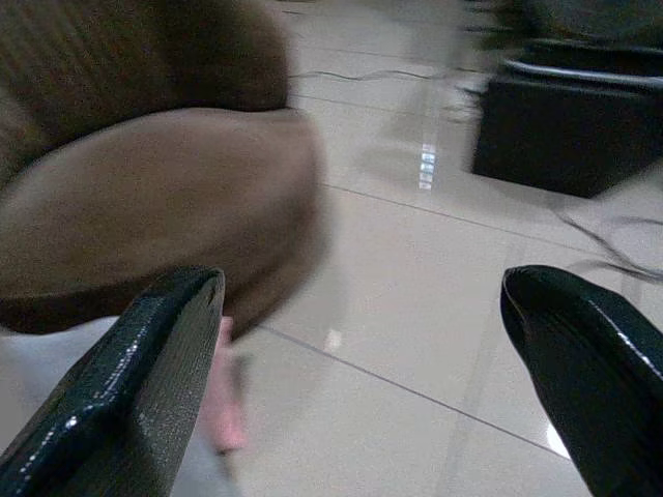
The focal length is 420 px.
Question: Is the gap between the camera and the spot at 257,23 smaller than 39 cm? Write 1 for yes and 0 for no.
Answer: 0

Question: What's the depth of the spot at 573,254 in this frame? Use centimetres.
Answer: Approximately 101.2 cm

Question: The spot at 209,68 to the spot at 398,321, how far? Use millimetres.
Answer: Approximately 708 mm

